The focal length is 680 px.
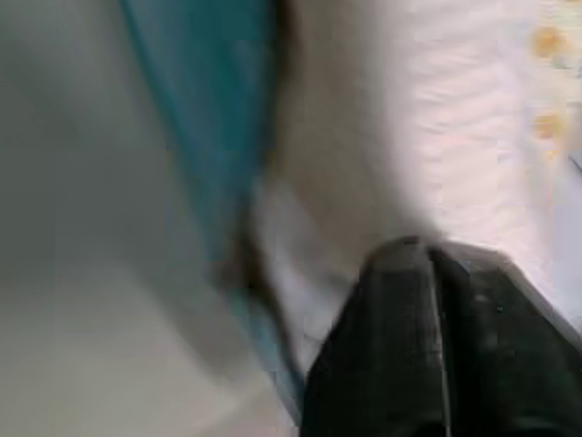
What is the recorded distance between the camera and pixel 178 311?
0.17 metres

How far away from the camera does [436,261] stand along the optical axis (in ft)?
0.28

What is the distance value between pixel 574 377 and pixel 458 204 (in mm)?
33

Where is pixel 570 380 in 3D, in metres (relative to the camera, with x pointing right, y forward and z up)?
(0.028, 0.066, -0.016)

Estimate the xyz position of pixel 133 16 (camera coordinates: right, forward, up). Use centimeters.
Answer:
(-2.4, 11.1, 3.2)

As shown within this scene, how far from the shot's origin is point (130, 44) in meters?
0.12

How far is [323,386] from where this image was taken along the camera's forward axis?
70mm

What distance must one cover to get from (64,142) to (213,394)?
0.353 feet

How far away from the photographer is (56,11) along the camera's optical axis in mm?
112

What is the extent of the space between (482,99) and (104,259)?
0.297 feet

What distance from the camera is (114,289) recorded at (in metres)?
0.16

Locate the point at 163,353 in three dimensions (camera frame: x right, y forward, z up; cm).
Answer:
(-3.3, 18.3, -3.5)

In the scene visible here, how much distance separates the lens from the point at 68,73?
11.9 centimetres

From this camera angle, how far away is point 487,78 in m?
0.09

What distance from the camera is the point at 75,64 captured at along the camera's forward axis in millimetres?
119
